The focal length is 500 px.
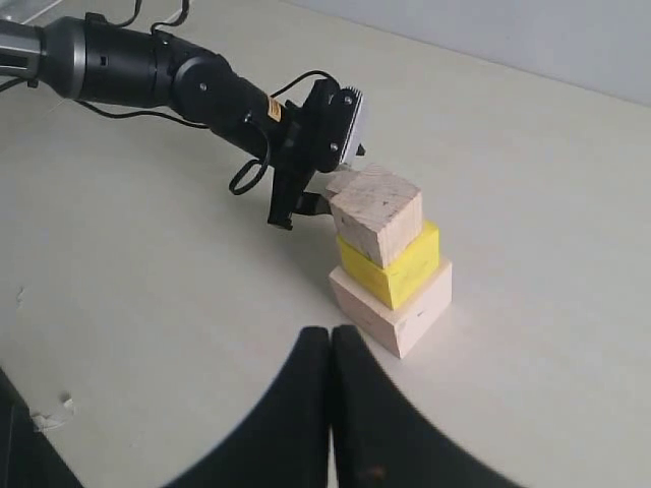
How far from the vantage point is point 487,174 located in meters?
0.603

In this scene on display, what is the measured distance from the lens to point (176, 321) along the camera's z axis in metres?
0.572

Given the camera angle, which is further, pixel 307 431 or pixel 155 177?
pixel 155 177

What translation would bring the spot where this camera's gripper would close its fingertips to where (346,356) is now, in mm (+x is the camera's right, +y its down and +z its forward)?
(3, -8, -21)

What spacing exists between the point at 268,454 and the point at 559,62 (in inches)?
27.41

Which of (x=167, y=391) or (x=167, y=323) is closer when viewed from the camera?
(x=167, y=391)

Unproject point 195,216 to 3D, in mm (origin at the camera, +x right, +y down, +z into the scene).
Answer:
(-167, -11, 658)

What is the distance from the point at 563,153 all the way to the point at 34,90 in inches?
34.43

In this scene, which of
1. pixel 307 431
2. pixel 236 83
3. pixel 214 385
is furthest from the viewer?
pixel 214 385

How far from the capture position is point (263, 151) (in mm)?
459

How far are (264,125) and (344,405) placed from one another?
38.1 cm

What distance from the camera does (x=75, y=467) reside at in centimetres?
50.3

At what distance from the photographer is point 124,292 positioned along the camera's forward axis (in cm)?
61.1

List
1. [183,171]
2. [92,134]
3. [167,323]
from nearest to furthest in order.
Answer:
[167,323] → [183,171] → [92,134]

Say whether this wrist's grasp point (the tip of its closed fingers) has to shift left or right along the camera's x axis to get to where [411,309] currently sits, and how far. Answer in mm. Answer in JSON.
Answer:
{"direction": "right", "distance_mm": 75}

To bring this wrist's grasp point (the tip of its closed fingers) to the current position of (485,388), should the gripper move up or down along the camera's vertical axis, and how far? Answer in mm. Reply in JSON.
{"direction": "down", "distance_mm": 117}

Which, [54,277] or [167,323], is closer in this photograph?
[167,323]

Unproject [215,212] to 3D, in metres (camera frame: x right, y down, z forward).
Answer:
(-0.141, -0.015, 0.653)

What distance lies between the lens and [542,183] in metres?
0.579

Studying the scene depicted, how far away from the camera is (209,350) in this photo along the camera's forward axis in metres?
0.543

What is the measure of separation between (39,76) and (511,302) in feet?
1.504

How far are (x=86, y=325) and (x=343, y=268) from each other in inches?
13.04

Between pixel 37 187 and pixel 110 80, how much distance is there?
468 mm

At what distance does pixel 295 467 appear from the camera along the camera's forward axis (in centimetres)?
6.5

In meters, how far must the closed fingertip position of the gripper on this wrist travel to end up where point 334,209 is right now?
0.266

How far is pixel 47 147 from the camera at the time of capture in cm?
80.4

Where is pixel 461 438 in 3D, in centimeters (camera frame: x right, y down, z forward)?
(12.1, 18.8, 44.3)
